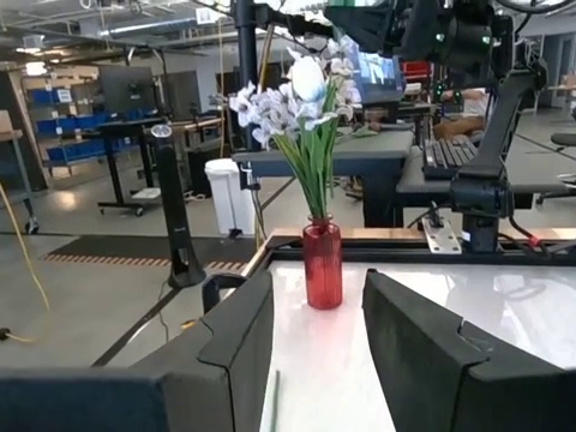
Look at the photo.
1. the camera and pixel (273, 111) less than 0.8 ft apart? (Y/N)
N.
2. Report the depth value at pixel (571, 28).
15.8 ft.
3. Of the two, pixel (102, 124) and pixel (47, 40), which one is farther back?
Pixel (47, 40).
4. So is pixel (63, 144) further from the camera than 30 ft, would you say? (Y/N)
N.
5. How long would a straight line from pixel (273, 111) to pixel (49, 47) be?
20.4 ft.
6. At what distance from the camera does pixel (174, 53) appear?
17.7 ft.
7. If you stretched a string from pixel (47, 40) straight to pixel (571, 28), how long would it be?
22.3 ft.
